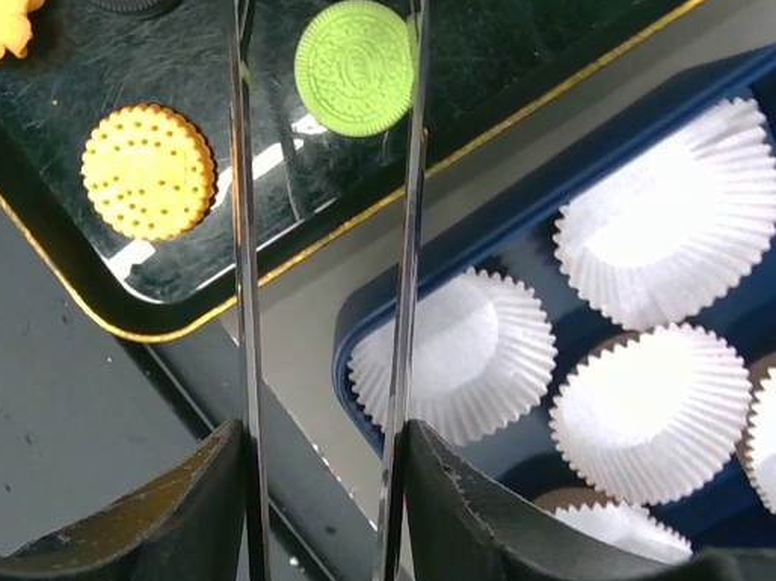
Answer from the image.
Q1. In the frame, are the gripper jaws left or right of the paper cup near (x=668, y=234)?
a: left b: right
A1. a: left

Q2. From the camera's perspective, does the blue tray near (x=772, y=311) sit right or left of the hand?
a: left b: right
A2. b: right

